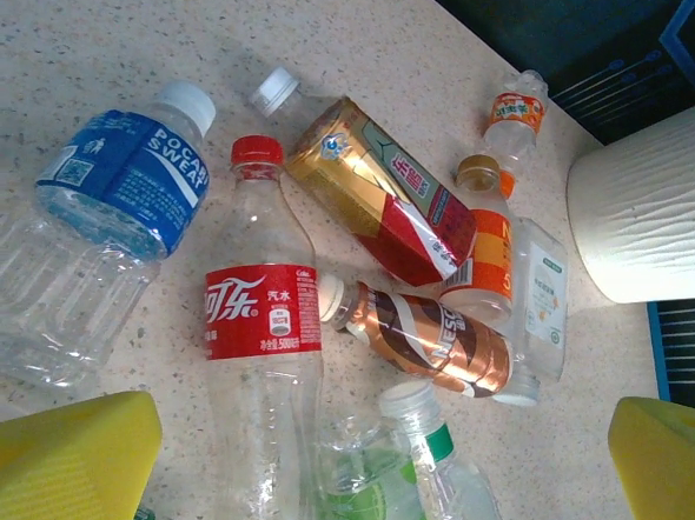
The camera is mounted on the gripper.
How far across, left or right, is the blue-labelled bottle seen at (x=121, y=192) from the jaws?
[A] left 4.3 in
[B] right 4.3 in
[A] left 4.3 in
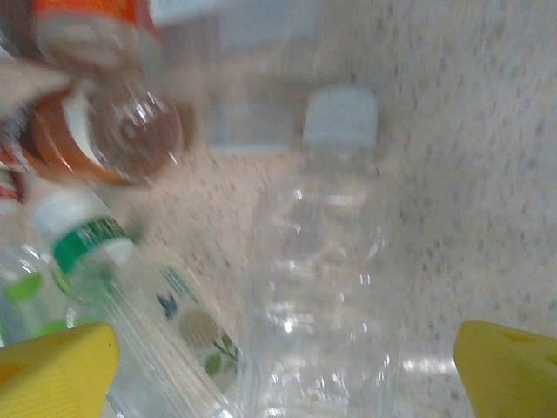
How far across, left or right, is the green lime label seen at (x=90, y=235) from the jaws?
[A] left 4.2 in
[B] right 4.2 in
[A] left 4.2 in
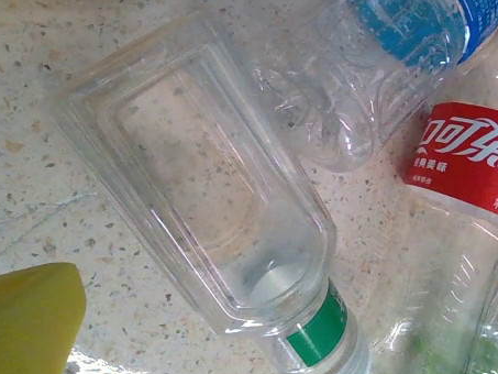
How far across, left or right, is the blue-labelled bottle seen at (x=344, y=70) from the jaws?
Right 0.7 in
